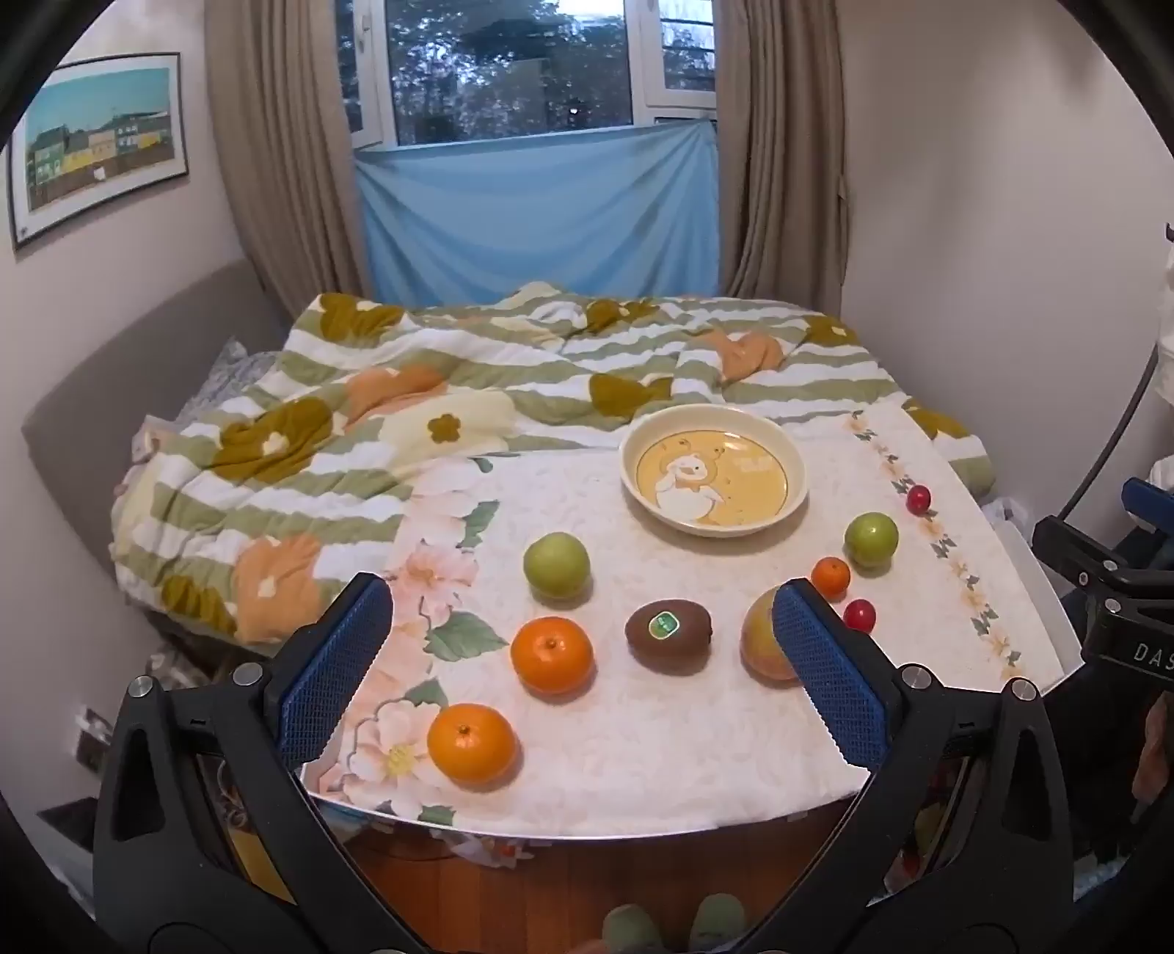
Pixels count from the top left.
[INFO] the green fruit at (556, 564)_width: 0.053 metres
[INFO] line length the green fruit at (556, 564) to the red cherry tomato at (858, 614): 0.251 metres
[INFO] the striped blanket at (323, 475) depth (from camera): 0.832 metres
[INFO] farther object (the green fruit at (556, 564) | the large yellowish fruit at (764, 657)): the green fruit
